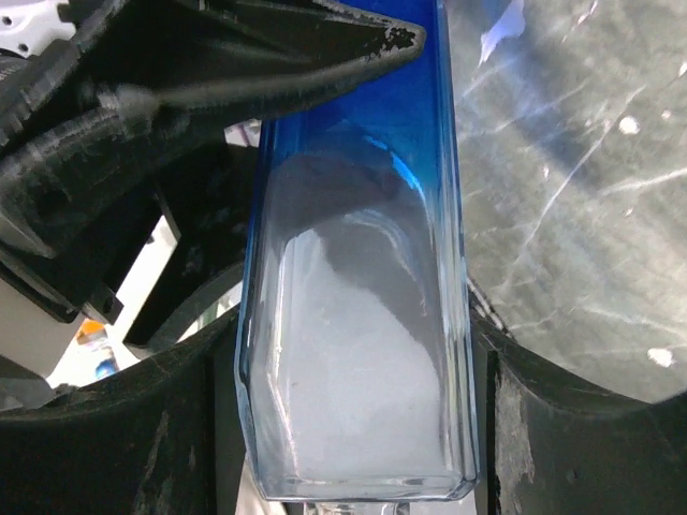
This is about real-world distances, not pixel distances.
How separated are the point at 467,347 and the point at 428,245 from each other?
3.0 cm

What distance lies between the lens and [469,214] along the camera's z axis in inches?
11.14

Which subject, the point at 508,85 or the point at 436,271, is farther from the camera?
the point at 508,85

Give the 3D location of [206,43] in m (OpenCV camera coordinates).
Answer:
(-0.035, -0.055, 0.123)

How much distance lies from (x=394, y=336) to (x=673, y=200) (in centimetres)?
14.8

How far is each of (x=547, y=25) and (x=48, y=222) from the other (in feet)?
0.70

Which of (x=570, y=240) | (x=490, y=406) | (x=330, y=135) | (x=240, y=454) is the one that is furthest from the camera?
(x=570, y=240)

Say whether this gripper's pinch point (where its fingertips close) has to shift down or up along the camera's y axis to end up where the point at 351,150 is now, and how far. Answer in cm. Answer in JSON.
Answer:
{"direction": "up", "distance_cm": 4.9}

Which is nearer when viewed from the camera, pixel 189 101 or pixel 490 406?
pixel 490 406

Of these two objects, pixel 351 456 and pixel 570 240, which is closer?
pixel 351 456

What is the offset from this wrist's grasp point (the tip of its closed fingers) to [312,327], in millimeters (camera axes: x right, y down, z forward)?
(-14, 0, -31)

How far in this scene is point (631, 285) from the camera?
0.21 meters

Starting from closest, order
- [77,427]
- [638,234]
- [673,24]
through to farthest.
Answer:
[77,427]
[673,24]
[638,234]

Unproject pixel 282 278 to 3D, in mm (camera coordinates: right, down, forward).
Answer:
(-16, 6, 124)

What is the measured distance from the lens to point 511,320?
0.28m

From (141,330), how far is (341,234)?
0.292ft

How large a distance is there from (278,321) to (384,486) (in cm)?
4.7

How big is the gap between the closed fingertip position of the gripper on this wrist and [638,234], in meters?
0.14

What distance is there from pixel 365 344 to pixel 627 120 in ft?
0.52

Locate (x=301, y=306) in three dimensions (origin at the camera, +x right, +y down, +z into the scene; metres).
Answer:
(-0.011, 0.012, 0.121)

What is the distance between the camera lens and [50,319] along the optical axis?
16.2cm

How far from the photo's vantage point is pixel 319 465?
10.7 cm

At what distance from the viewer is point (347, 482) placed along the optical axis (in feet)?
0.35

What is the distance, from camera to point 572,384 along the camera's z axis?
0.08 metres

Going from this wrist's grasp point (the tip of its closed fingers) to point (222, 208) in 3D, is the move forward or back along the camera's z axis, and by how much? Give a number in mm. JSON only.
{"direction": "forward", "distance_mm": 35}

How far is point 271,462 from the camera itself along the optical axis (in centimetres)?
10.8

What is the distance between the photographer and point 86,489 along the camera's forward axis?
0.06 metres
